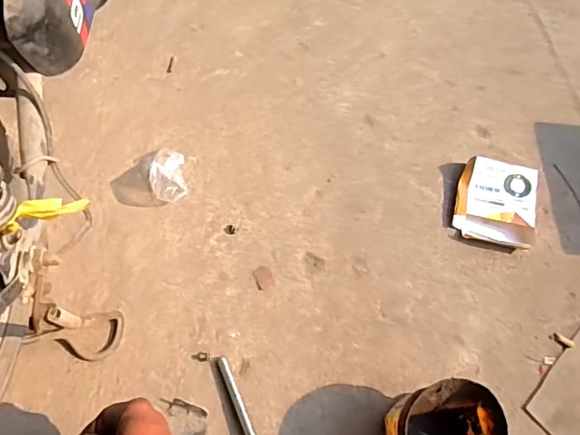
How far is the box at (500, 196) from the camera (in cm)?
81.1
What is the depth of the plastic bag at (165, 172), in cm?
75.7
